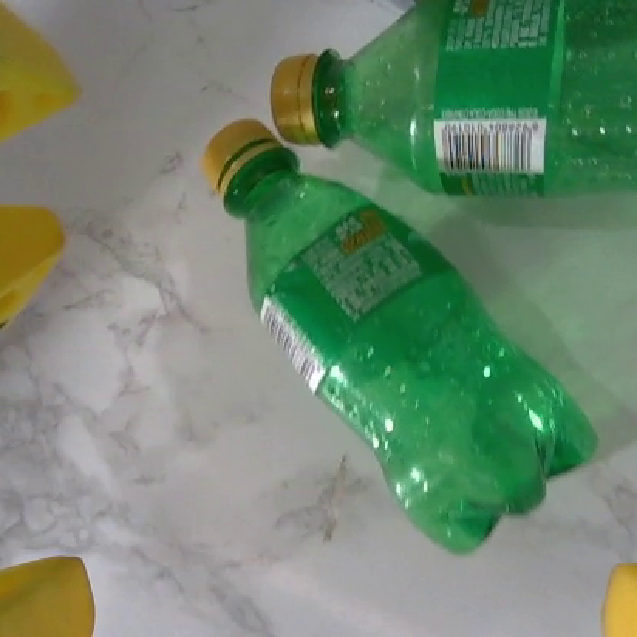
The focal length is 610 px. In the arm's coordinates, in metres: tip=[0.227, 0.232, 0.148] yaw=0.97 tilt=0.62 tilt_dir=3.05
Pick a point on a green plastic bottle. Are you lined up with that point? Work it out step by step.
Green plastic bottle: at (384, 330)
Going straight down, the gripper lands at: (447, 513)
Gap right in the image: about -0.016 m
Gap up in the image: about 0.051 m
Image right, in the arm's axes = (cos(yaw), sin(yaw)) = (cos(0.97), sin(0.97)) = (0.565, 0.825)
Image up, in the arm's axes = (-sin(yaw), cos(yaw)) = (-0.825, 0.565)
Move = gap right * image right + gap up * image up = -0.016 * (0.565, 0.825) + 0.051 * (-0.825, 0.565) = (-0.051, 0.016) m
Target = tip + move = (0.227, 0.232) + (-0.051, 0.016) = (0.176, 0.248) m
Length of the move = sqrt((-0.051)^2 + 0.016^2) = 0.053 m
Lined up (within 0.02 m)? 0.053 >= 0.02, so no
